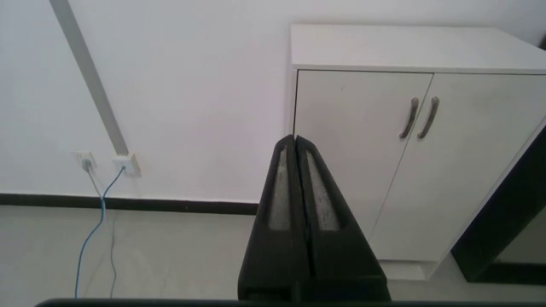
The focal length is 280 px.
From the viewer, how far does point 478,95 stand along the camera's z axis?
19.38 inches

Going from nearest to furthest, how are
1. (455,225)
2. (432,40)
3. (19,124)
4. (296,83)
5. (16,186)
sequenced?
(296,83) → (432,40) → (455,225) → (19,124) → (16,186)

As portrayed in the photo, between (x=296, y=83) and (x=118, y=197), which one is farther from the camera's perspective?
(x=118, y=197)

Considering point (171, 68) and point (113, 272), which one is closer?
point (171, 68)

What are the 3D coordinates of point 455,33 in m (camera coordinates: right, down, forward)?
(0.409, -0.275, 0.623)

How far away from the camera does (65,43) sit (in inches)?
28.30

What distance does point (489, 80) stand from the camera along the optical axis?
1.556ft

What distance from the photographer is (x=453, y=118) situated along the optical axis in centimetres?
52.5

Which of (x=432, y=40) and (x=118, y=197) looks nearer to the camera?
(x=432, y=40)

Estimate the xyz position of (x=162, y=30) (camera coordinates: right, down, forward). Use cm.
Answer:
(-27.1, -31.4, 69.5)

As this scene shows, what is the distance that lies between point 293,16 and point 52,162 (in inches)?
38.00

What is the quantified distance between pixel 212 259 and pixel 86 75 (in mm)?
693

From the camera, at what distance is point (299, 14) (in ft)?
2.181

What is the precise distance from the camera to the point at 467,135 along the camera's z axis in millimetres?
547

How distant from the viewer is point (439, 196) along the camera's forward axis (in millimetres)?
661

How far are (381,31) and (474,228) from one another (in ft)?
2.212

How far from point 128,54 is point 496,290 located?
1360mm

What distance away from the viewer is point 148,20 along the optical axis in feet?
2.231

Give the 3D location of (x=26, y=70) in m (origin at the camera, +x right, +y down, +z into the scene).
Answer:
(-0.681, -0.240, 0.776)

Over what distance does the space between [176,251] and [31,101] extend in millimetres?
658

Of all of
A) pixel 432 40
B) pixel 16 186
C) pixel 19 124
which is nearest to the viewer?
pixel 432 40

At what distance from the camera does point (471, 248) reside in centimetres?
88.5

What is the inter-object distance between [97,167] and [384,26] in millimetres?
1018
